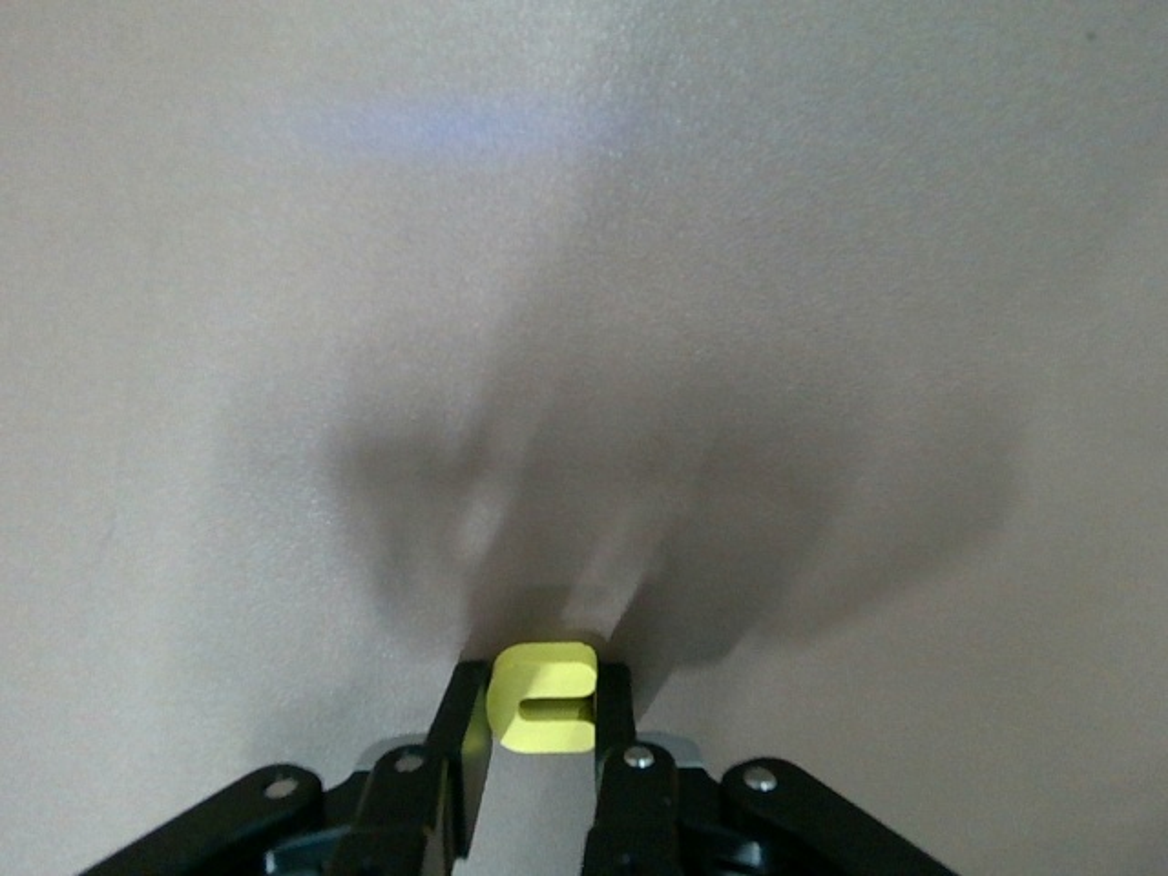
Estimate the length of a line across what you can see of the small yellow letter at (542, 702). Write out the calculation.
Physical size ≈ 2.3 cm
Edges: (542, 643), (542, 754)
Size in pixels = 754 - 643 = 111 px
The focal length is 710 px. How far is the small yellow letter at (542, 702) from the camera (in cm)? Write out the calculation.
Depth = focal length × physical size / size in pixels = 710 × 2.3 / 111 = 14.7 cm
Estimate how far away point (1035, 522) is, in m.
0.146
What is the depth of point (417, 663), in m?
0.156
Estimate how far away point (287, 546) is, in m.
0.148
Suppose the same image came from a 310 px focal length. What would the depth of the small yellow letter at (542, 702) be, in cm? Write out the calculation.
Depth = focal length × physical size / size in pixels = 310 × 2.3 / 111 = 6.4 cm
